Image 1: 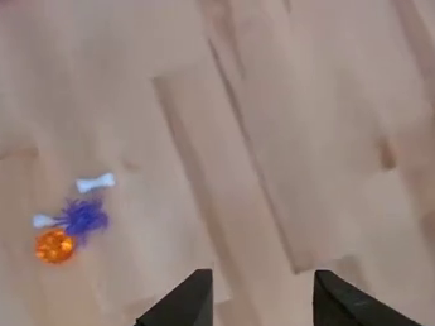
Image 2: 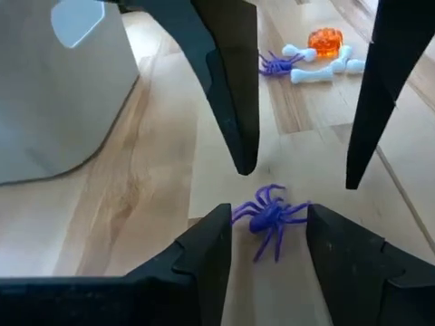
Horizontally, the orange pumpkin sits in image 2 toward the right.
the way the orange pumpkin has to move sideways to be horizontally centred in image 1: right.
